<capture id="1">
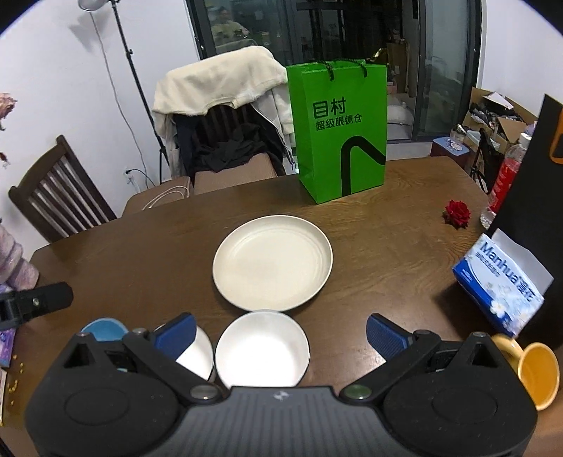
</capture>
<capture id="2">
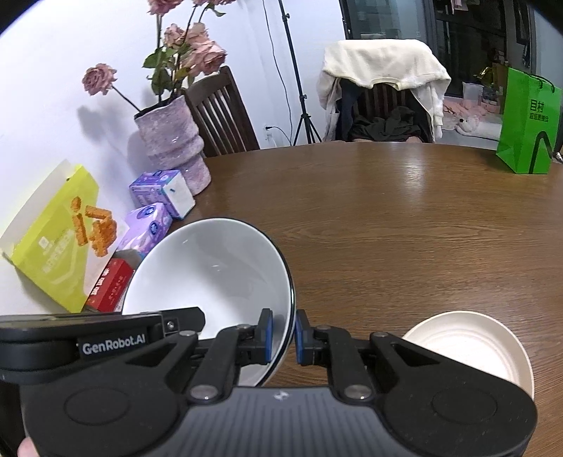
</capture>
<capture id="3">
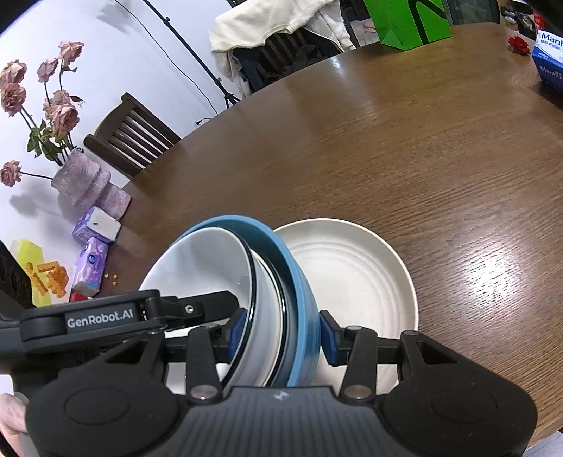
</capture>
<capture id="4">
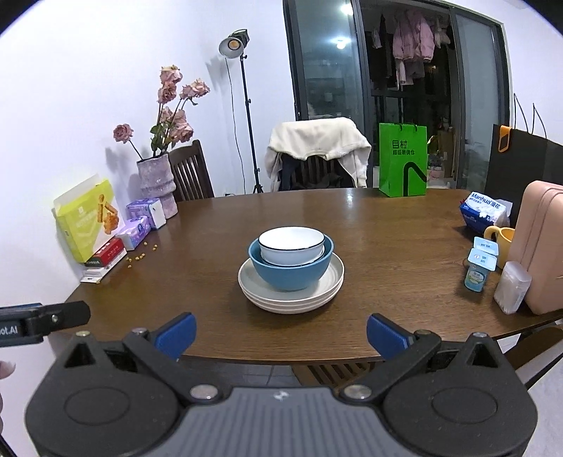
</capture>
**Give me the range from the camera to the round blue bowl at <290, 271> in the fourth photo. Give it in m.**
0.436 metres

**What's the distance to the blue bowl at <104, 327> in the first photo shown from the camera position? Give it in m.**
0.351 metres

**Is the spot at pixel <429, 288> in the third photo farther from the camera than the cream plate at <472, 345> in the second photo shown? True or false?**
false

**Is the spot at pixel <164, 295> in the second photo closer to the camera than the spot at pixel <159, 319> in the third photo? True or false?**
false

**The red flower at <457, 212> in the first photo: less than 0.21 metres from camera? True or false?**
false

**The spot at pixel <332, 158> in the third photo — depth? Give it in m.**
0.355 metres

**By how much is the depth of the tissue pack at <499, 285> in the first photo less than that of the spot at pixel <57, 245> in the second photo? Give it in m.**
0.049 metres

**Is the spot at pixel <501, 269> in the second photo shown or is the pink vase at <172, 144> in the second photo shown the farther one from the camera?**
the pink vase at <172, 144> in the second photo shown

